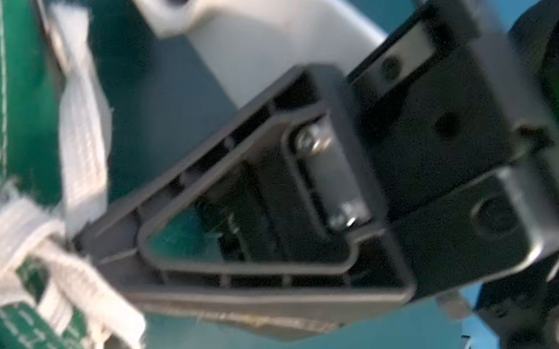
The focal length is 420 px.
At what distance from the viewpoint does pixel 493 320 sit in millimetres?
174

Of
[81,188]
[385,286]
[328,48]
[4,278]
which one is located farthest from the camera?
[328,48]

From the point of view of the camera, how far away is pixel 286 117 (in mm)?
119

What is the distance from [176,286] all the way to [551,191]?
8.4 centimetres

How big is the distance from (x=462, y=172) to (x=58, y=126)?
9.9cm

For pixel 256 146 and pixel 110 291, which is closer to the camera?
pixel 110 291

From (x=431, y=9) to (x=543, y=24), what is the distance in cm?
4.2

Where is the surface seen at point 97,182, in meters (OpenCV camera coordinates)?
(-0.042, 0.001, 0.092)

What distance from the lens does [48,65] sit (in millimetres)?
103

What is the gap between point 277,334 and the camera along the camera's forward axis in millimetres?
131

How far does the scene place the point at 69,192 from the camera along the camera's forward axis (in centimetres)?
8.9

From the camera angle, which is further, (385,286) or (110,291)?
(385,286)

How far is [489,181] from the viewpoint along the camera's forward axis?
0.111 meters

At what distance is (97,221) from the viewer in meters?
0.088

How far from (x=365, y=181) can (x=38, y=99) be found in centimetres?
8.6

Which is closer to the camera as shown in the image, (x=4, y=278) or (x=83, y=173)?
(x=4, y=278)

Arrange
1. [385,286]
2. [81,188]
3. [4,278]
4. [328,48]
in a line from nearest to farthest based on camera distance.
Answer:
1. [4,278]
2. [81,188]
3. [385,286]
4. [328,48]

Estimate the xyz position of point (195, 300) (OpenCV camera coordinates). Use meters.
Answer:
(-0.019, 0.027, 0.094)

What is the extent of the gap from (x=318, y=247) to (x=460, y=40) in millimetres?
54

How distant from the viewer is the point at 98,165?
9.3cm

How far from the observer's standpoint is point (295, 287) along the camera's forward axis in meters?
0.108

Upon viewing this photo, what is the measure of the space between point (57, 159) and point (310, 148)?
67 millimetres

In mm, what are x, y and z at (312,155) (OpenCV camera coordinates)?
(7, -3, 122)
